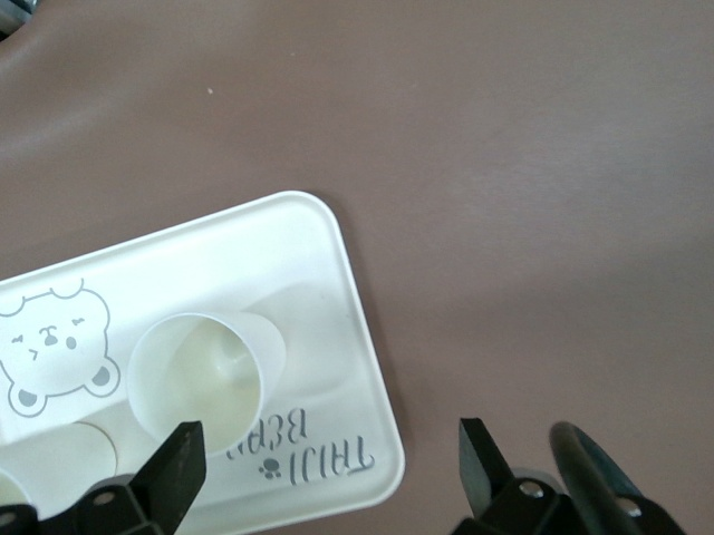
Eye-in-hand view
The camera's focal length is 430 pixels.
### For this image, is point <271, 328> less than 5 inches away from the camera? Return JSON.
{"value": false}

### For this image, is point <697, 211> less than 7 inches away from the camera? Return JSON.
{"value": false}

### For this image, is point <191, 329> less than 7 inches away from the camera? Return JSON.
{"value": false}

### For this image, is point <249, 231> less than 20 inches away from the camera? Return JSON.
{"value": true}

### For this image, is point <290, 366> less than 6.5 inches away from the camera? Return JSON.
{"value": false}

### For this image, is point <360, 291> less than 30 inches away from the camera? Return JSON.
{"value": true}

